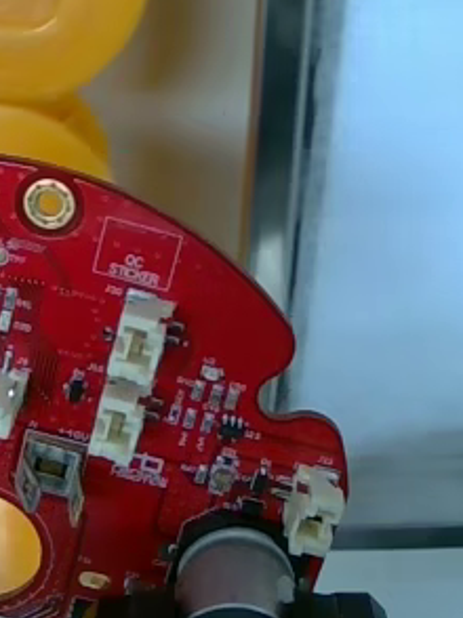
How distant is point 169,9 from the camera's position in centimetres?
22.1

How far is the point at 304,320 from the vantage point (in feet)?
0.86

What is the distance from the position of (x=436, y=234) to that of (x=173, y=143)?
0.279 feet

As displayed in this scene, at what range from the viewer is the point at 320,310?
26.0 cm

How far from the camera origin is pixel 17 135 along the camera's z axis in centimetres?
16.6

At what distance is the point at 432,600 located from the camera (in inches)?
12.73

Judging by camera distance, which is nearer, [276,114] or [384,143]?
[276,114]

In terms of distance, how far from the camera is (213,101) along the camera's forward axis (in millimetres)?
233

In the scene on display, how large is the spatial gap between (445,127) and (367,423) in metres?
0.10

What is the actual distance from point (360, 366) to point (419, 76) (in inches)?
3.71

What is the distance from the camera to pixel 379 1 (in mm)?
221

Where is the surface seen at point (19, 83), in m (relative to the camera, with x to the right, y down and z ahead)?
(-0.042, -0.045, 0.161)

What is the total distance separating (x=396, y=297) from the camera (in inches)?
10.27

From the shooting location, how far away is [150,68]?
22.7 centimetres

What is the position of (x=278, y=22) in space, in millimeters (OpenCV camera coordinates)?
(12, -70, 196)

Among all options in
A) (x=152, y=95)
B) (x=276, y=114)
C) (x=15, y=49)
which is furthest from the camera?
(x=152, y=95)

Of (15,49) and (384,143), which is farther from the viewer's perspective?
(384,143)

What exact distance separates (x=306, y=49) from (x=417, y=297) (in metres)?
0.10

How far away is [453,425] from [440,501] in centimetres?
2.6

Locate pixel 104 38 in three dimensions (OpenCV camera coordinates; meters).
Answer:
(-0.025, -0.053, 0.158)

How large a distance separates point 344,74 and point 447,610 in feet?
0.70

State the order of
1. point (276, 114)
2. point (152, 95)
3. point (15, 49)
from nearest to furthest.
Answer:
point (15, 49)
point (276, 114)
point (152, 95)

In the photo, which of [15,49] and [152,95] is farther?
[152,95]
